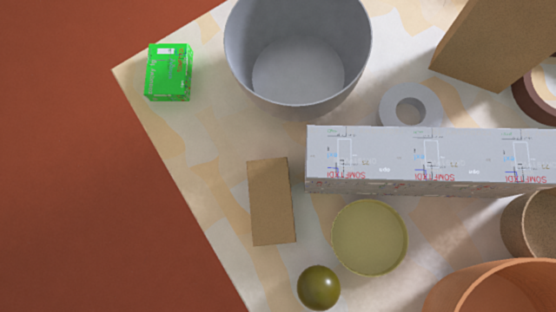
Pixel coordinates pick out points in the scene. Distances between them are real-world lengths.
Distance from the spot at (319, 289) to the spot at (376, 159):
0.13 m
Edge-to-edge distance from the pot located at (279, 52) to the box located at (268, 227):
0.04 m
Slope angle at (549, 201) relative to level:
0°
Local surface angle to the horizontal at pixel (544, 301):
79°
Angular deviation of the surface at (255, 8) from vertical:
5°
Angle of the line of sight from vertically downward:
13°
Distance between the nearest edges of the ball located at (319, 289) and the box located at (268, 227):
0.03 m
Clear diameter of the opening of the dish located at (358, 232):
0.08 m
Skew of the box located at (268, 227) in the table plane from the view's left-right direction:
84°
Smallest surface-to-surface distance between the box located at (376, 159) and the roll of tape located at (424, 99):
0.01 m
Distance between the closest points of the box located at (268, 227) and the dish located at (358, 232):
0.04 m
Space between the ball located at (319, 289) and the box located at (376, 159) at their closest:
0.07 m
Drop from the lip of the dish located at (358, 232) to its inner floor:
0.01 m
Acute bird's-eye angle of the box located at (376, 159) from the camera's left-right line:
2°
